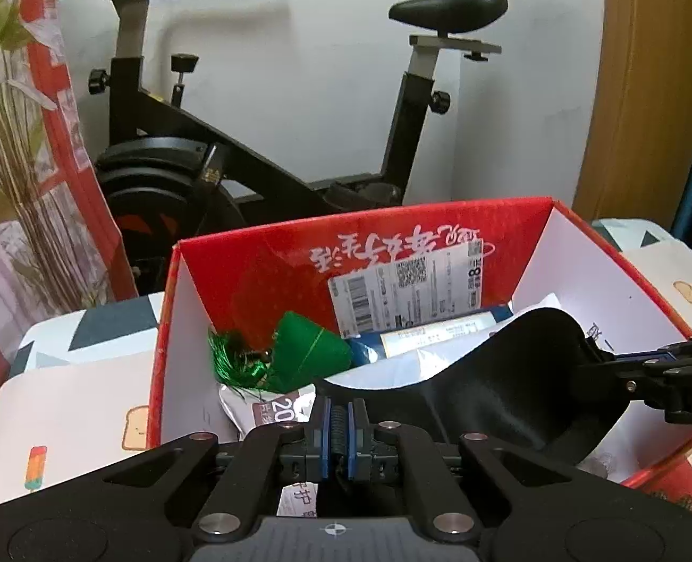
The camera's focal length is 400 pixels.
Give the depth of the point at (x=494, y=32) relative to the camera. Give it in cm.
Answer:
73.4 cm.
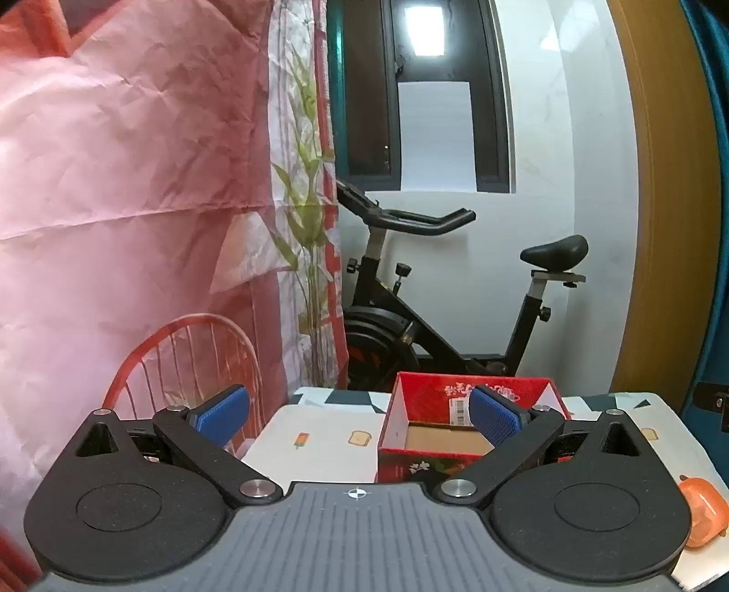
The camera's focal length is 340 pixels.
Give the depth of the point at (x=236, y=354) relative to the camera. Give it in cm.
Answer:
52.6 cm.
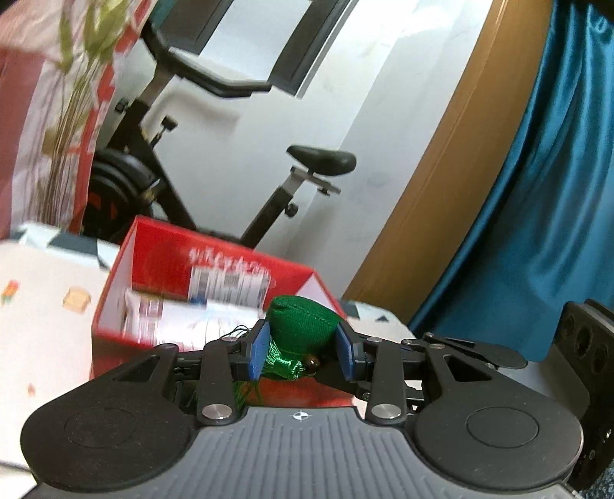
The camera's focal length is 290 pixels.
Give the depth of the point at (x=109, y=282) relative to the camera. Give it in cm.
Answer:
21.1 cm.
